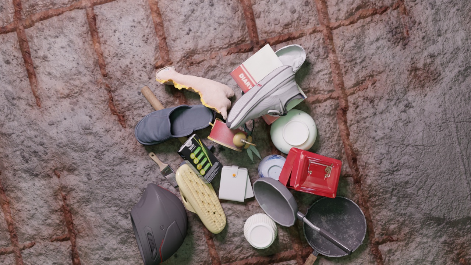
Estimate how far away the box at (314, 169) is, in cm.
106.1
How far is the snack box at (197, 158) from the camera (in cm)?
108.8
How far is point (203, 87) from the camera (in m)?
1.050
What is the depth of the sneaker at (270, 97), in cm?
102.0
